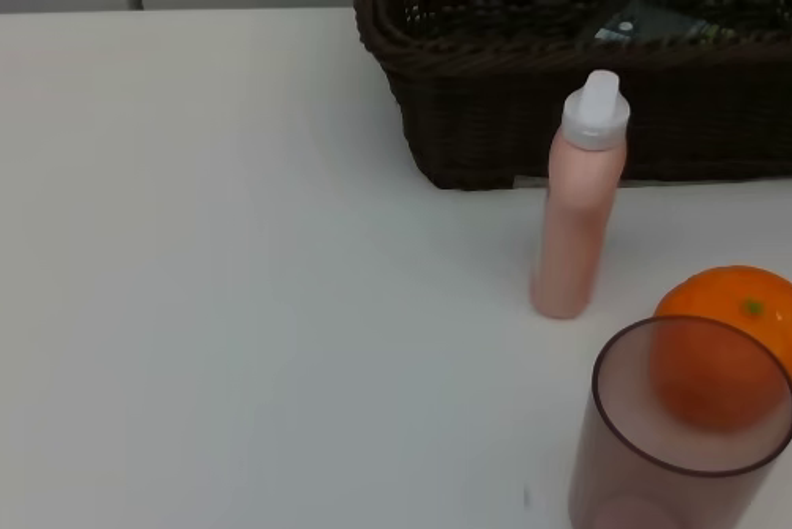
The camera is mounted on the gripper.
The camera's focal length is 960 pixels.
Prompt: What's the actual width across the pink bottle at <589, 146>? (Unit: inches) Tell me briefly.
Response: A grasp on the pink bottle at <589, 146> requires a jaw opening of about 1.1in.

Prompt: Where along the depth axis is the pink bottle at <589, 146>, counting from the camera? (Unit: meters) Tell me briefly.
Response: The pink bottle at <589, 146> has a depth from the camera of 0.412m.

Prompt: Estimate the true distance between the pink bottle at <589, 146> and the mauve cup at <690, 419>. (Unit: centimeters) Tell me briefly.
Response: The pink bottle at <589, 146> and the mauve cup at <690, 419> are 12.4cm apart.

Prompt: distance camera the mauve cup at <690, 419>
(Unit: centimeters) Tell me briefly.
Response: The mauve cup at <690, 419> has a depth from the camera of 37.9cm.

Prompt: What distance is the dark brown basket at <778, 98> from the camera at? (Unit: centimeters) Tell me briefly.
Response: The dark brown basket at <778, 98> sits 48.4cm from the camera.

